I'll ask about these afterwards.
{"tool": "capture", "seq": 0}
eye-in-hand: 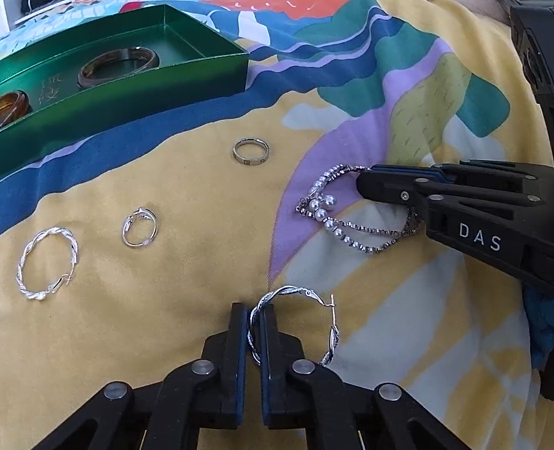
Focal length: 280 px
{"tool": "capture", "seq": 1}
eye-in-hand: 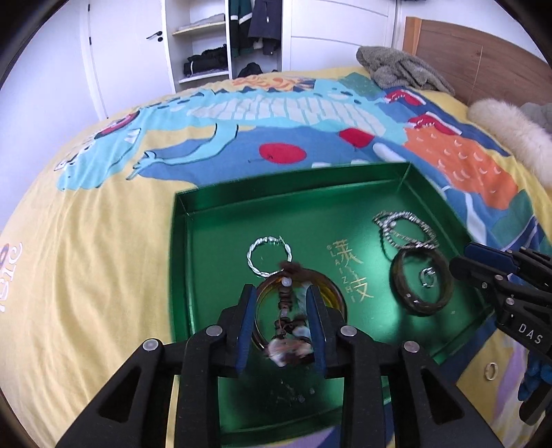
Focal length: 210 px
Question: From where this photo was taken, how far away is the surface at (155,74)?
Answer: It's roughly 120.2 cm from the lens.

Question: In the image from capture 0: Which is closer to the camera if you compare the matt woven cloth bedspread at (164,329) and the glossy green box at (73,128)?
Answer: The nearer one is the matt woven cloth bedspread.

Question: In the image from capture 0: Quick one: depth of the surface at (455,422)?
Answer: The depth is 8.5 cm.

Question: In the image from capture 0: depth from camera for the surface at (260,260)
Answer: Roughly 11.7 cm from the viewpoint.

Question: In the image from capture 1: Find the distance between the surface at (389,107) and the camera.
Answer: Roughly 45.2 cm from the viewpoint.

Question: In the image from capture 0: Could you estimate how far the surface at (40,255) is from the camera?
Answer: Depth: 10.1 cm.

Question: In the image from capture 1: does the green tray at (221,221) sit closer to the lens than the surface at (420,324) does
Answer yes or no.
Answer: No.

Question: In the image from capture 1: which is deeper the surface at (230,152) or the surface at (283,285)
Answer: The surface at (230,152) is further.

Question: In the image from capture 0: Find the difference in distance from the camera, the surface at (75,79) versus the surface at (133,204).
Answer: About 6.0 cm further away.

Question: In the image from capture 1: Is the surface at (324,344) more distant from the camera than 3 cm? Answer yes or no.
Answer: Yes.

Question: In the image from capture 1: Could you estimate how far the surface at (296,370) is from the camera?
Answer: Maybe 13.2 cm.

